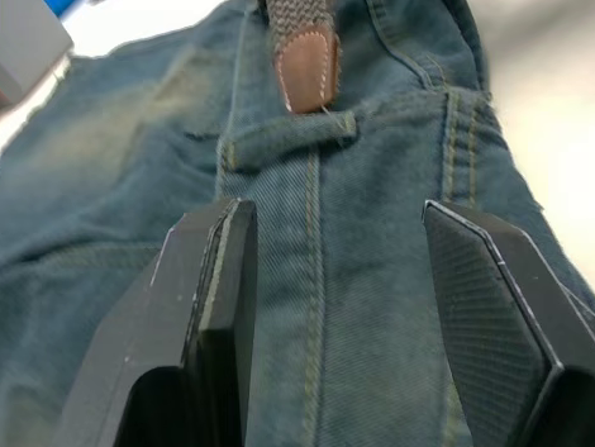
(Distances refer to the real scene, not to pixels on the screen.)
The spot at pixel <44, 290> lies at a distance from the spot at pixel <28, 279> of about 1.2cm.
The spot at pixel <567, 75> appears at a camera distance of 22.2cm.
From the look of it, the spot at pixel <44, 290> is 22.7cm from the camera.
